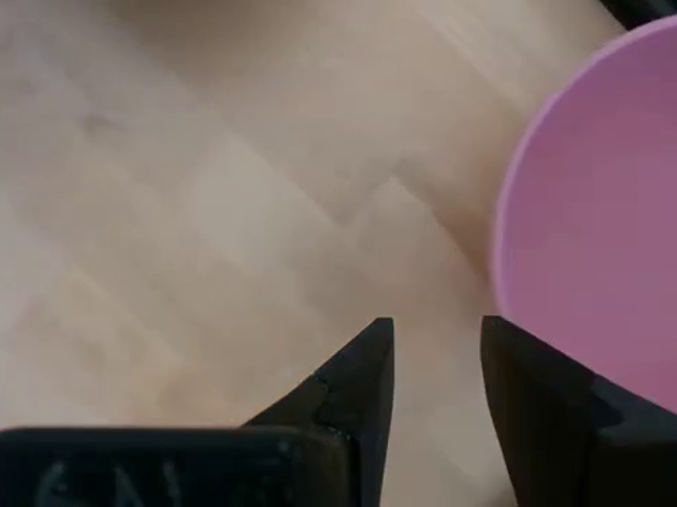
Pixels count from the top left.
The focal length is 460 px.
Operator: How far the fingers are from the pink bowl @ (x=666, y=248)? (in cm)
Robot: 16
